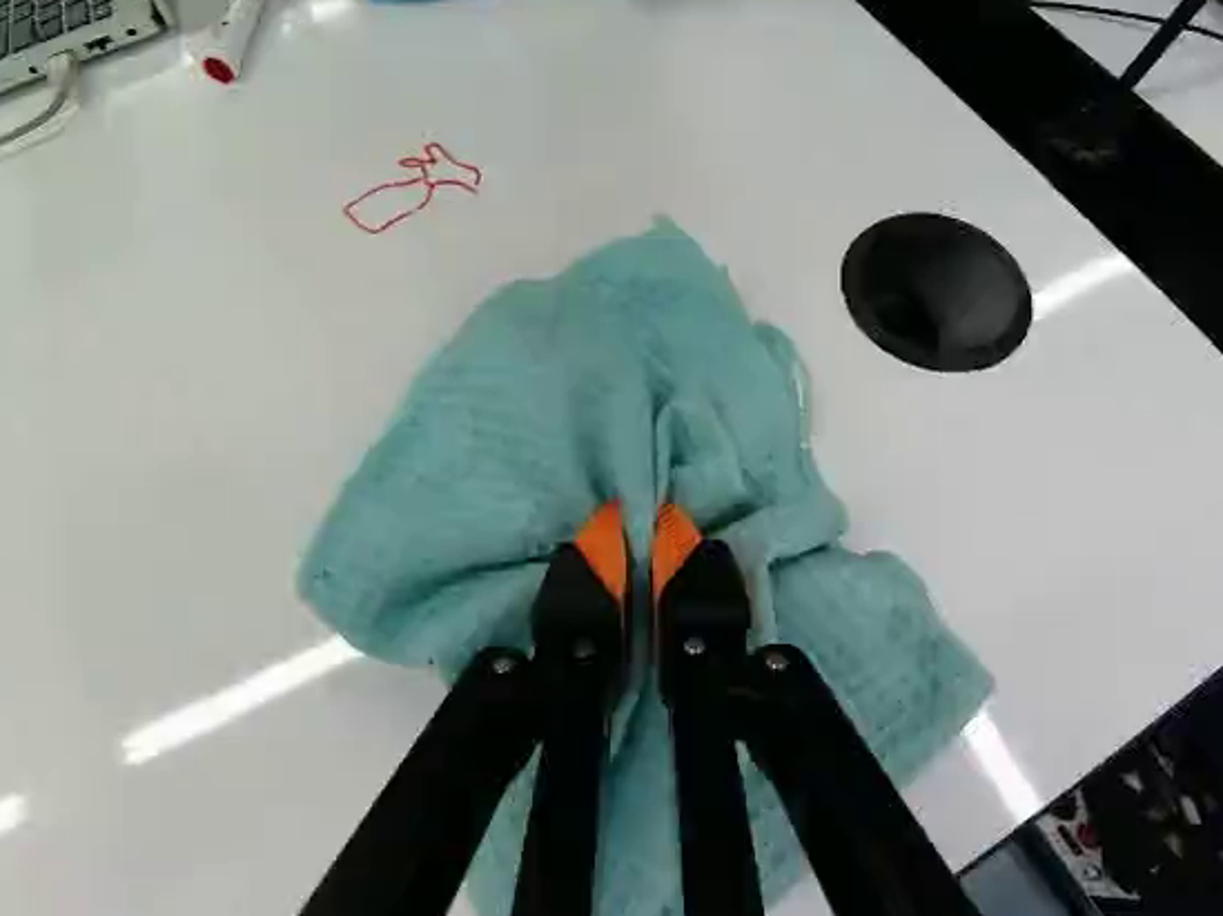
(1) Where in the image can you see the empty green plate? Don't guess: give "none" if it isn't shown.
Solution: none
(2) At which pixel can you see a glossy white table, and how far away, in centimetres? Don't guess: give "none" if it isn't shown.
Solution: 132,440, 22.8 centimetres
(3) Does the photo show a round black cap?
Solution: yep
